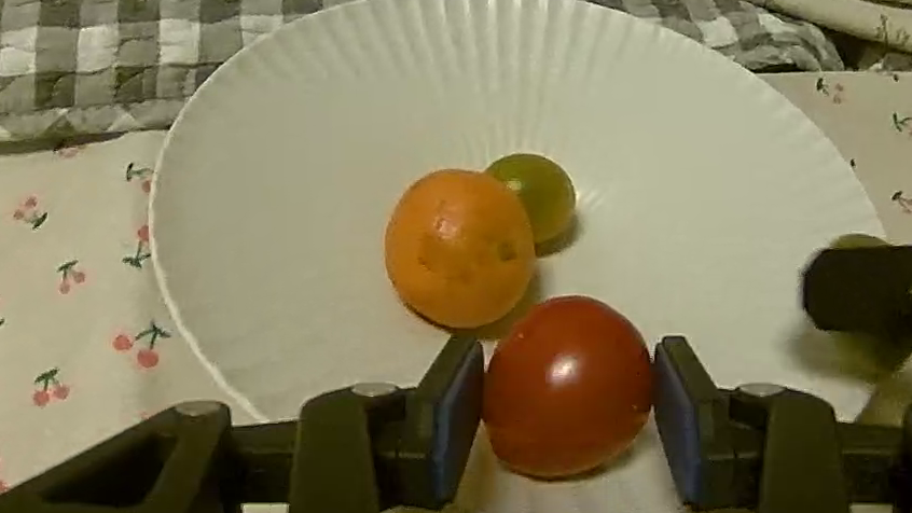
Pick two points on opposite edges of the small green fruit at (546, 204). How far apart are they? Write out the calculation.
True size ~ 3.1 cm
Opposite edges: (515, 154), (567, 238)
Size in the image = sqrt((567 - 515)**2 + (238 - 154)**2) = 99 px
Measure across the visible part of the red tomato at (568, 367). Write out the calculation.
True size ~ 3.6 cm
Opposite edges: (568, 296), (568, 479)
Size in the image = 479 - 296 = 183 px
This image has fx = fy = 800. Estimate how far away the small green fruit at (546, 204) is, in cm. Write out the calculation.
Distance from the camera = focal length * true size / size in the image = 800 * 3.1 / 99 = 25.1 cm
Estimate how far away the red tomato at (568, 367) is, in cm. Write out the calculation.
Distance from the camera = focal length * true size / size in the image = 800 * 3.6 / 183 = 15.7 cm
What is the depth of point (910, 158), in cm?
32.2
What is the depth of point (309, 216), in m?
0.225
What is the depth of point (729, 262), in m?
0.248
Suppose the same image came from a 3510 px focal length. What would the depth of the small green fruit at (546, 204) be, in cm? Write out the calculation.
Distance from the camera = focal length * true size / size in the image = 3510 * 3.1 / 99 = 109.9 cm
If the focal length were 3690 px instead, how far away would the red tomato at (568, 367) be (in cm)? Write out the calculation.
Distance from the camera = focal length * true size / size in the image = 3690 * 3.6 / 183 = 72.6 cm
